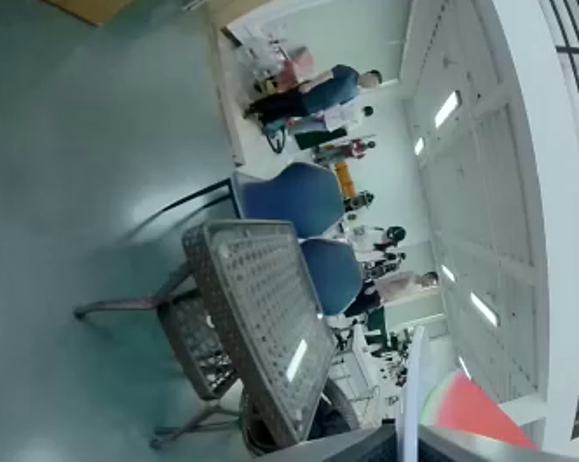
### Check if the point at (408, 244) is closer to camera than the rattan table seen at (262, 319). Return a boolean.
false

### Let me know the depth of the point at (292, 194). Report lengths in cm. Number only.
157.6

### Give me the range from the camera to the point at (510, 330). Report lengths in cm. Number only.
277.1

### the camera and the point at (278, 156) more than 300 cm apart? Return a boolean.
true

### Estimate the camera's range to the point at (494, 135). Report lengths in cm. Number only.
250.0

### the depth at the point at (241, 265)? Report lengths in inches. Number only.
28.9

